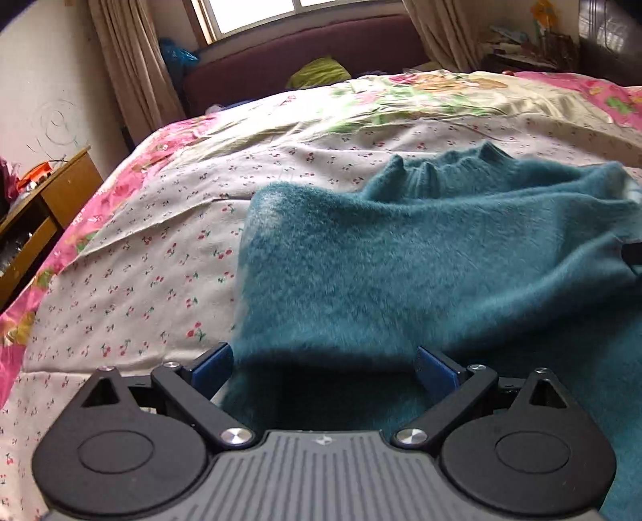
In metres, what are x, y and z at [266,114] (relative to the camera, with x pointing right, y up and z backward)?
(-0.157, 0.451, -0.722)

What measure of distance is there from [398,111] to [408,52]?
1540 millimetres

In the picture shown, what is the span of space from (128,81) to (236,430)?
230.5cm

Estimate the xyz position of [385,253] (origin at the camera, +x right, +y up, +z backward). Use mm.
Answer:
(40, 16, -187)

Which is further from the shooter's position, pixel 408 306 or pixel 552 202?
pixel 552 202

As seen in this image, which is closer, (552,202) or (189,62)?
(552,202)

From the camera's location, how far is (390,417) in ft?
0.443

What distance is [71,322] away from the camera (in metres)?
0.258

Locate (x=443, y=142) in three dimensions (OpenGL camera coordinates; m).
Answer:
(0.165, 0.188, -0.357)

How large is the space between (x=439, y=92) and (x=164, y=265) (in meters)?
0.660

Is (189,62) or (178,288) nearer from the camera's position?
(178,288)

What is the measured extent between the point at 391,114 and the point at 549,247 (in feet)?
1.172

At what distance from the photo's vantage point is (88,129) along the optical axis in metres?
1.318

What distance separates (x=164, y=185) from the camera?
1.286ft

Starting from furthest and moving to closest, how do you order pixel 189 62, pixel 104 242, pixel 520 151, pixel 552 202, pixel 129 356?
pixel 189 62 → pixel 104 242 → pixel 520 151 → pixel 129 356 → pixel 552 202

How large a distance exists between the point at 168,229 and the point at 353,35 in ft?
5.903

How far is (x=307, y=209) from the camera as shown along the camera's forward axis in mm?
218

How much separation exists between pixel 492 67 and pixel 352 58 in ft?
2.738

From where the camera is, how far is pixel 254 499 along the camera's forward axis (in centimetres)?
4.1

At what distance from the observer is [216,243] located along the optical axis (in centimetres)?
26.5

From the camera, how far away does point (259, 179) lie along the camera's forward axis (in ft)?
1.139

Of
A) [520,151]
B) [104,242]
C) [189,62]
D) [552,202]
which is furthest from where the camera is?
[189,62]

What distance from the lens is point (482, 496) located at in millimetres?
38
